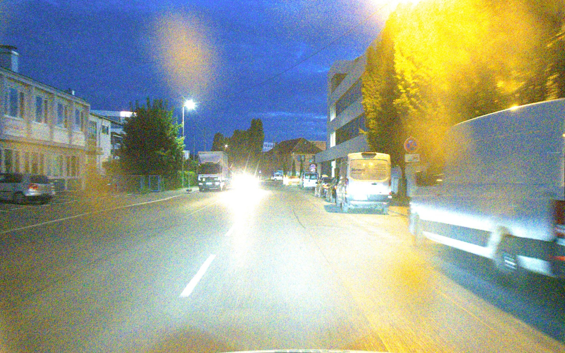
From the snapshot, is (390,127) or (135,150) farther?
(135,150)

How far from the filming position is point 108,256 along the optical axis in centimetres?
920

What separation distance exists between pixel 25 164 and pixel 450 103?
82.9ft

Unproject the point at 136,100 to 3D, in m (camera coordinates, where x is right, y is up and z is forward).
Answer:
(-16.02, 7.43, 50.67)

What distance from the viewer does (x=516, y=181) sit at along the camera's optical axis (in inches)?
268

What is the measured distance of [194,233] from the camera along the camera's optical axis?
1239 cm

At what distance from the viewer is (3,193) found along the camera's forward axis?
73.9 ft

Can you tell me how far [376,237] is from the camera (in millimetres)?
12137

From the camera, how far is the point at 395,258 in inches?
351

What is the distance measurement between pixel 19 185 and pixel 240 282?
19.5 metres

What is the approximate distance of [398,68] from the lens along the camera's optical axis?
22052 millimetres

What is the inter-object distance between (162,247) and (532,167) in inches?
286

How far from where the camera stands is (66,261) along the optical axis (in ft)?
28.5

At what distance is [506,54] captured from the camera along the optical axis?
13.2 m

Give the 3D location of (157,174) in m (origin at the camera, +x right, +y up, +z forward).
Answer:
(-12.60, -0.07, 46.05)

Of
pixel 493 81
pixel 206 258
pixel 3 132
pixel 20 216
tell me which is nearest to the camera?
pixel 206 258

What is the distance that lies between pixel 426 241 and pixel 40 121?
3216 cm

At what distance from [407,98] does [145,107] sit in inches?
1439

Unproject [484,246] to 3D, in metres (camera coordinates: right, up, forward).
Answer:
(3.15, -1.10, 7.57)

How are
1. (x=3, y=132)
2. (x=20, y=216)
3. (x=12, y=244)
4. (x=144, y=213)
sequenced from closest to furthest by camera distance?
(x=12, y=244)
(x=20, y=216)
(x=144, y=213)
(x=3, y=132)

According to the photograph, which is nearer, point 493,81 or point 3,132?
point 493,81

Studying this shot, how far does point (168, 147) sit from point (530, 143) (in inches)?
1814

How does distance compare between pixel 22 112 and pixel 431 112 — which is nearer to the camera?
pixel 431 112
